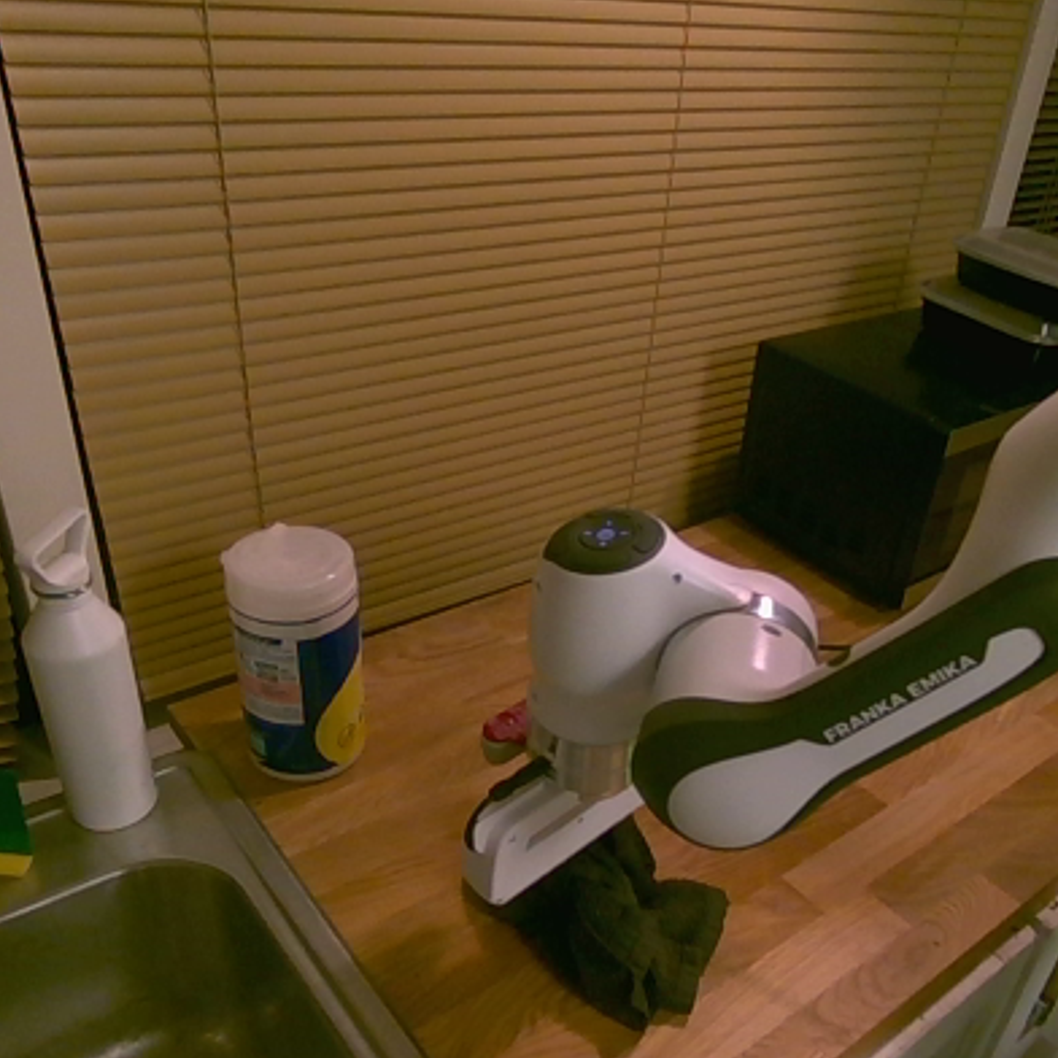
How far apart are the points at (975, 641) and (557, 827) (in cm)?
32.6
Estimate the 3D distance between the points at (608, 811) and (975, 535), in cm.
34.2
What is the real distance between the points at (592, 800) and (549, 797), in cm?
5.0
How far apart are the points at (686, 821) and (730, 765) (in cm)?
4.5
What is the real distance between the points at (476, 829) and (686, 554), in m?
0.222
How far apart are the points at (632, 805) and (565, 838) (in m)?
0.067
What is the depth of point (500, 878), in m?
0.704
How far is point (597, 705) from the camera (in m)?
0.656
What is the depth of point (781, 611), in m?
0.631
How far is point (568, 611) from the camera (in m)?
0.617
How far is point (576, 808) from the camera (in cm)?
73.1
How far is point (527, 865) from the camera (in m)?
0.719
